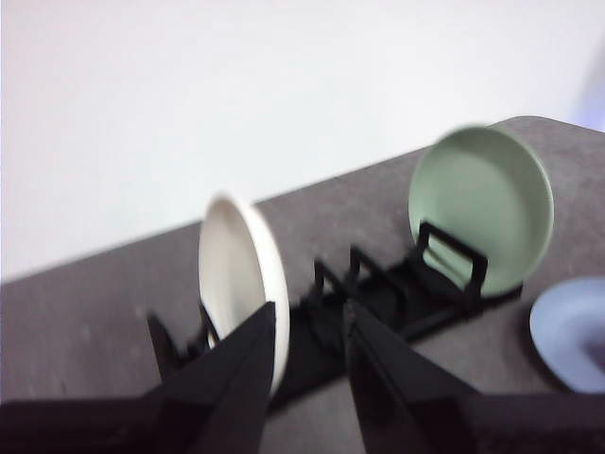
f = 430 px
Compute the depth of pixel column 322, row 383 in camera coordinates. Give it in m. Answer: 0.43 m
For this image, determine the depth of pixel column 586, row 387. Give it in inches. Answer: 15 in
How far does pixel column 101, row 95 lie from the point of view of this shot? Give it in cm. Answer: 60 cm
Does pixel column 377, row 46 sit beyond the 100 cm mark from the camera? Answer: no
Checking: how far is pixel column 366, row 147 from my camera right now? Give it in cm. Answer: 87 cm
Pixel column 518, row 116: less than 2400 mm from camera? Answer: yes
